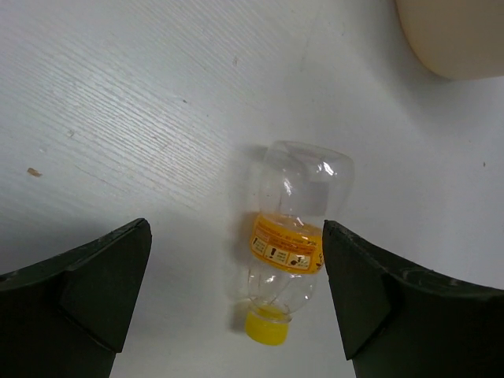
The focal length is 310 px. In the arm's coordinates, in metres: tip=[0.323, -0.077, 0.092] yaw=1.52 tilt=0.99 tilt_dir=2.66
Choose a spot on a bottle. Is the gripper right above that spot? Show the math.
Bottle: at (307, 180)
Where the gripper would land: (177, 213)
Offset right in the picture: about 0.116 m
Offset up in the picture: about 0.023 m
Picture right, in the arm's axes = (cos(yaw), sin(yaw)) = (cos(1.52), sin(1.52)) = (0.051, 0.999)
Picture up, in the arm's axes = (-sin(yaw), cos(yaw)) = (-0.999, 0.051)
Move = offset right * picture right + offset up * picture up = 0.116 * (0.051, 0.999) + 0.023 * (-0.999, 0.051) = (-0.017, 0.117) m
Target = tip + move = (0.323, -0.077) + (-0.017, 0.117) = (0.306, 0.040) m
Length of the move = sqrt((-0.017)^2 + 0.117^2) = 0.118 m
Lined up (within 0.02 m)? 0.118 >= 0.02, so no
